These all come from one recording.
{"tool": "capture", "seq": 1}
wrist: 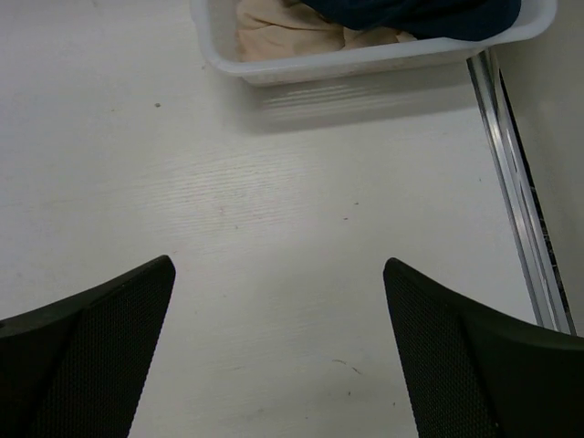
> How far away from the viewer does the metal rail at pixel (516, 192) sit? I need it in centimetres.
42.4 cm
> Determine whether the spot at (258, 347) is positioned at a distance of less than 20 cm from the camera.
no
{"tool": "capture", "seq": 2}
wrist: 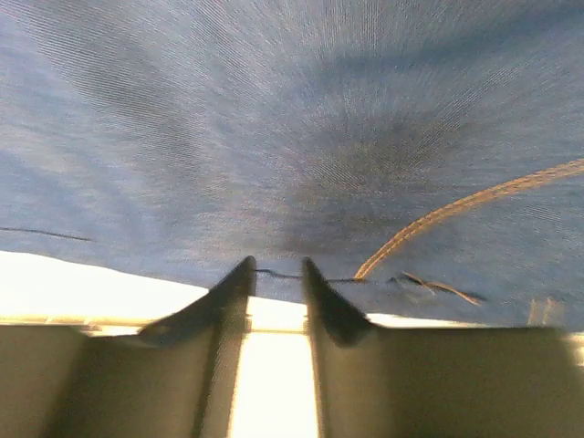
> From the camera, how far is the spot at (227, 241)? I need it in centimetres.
21.8 cm
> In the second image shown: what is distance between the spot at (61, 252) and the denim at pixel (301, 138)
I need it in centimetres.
21.5 cm
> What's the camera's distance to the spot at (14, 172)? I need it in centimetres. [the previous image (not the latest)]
42.2 cm
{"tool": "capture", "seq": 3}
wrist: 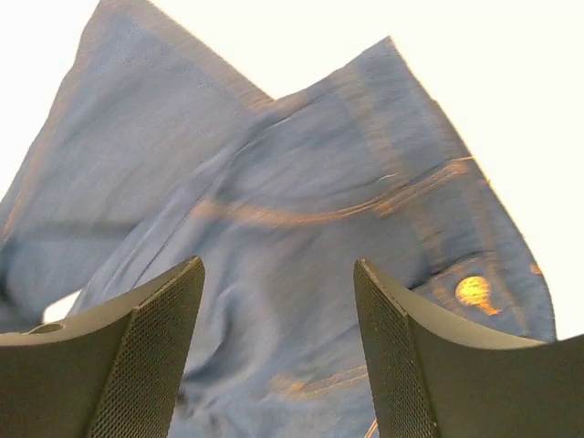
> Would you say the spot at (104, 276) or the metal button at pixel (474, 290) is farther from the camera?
the spot at (104, 276)
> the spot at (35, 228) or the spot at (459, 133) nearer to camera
the spot at (459, 133)
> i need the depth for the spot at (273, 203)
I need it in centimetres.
27.1 cm
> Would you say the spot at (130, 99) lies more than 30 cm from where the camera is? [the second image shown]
no
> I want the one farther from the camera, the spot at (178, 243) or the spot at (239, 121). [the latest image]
the spot at (178, 243)
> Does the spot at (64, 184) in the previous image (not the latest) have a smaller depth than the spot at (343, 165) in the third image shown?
yes
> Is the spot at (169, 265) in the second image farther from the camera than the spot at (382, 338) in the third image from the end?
no
